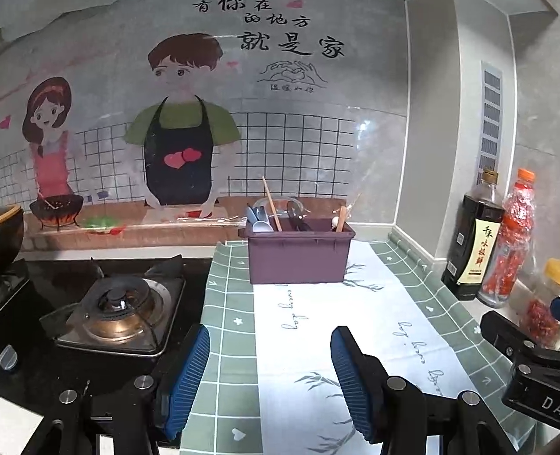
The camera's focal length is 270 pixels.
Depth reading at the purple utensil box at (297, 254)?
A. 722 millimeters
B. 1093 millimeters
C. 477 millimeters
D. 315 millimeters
C
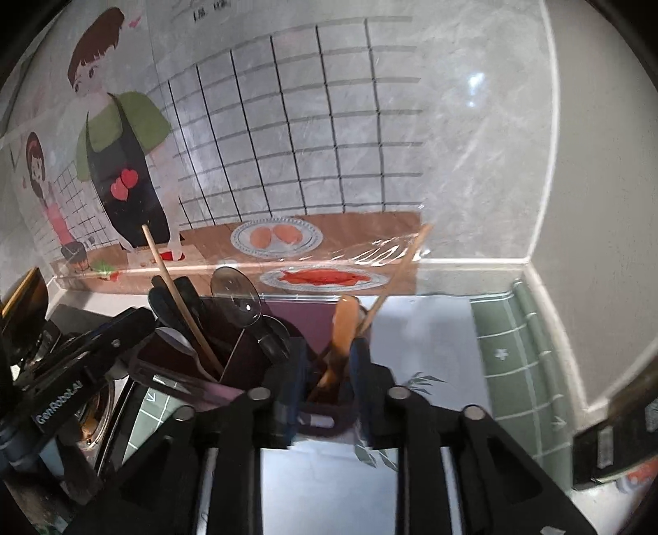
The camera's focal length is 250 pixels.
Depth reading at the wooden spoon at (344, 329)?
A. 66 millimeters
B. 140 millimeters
B
